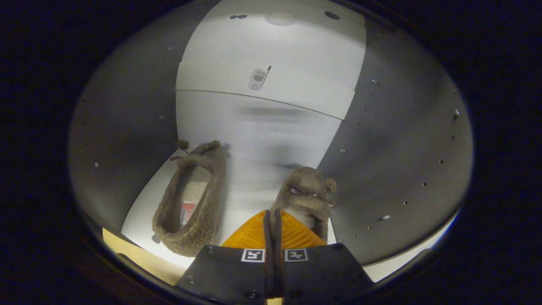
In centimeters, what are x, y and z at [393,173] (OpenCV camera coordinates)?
(12.8, 1.8, 10.8)

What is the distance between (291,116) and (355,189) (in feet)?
0.595

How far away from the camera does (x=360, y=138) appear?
18.0 centimetres

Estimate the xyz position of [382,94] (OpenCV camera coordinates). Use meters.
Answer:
(0.150, -0.102, 0.127)

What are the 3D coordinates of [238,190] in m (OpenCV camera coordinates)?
(-0.061, 0.063, 0.223)

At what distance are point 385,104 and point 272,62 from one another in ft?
0.639

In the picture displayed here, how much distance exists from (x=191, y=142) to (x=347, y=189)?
33.7cm

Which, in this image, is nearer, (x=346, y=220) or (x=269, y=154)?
(x=346, y=220)

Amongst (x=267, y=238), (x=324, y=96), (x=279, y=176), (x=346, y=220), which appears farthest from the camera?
(x=279, y=176)

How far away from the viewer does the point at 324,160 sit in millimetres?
290

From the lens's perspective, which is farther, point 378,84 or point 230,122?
point 230,122

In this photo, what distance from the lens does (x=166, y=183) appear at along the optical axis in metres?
0.182

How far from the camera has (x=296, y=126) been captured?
26.2 cm

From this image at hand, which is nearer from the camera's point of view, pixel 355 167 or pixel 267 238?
pixel 267 238

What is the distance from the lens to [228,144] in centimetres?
28.8

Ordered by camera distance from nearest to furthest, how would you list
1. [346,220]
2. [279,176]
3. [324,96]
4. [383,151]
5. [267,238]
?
1. [267,238]
2. [383,151]
3. [346,220]
4. [324,96]
5. [279,176]

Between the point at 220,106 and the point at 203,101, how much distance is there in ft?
0.135

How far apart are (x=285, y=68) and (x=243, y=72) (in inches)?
2.85

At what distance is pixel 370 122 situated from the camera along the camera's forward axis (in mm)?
160

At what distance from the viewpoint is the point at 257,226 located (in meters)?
0.106

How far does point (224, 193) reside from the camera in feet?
0.687

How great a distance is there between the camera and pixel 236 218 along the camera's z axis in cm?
16.8

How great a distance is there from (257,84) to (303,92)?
3.29 inches
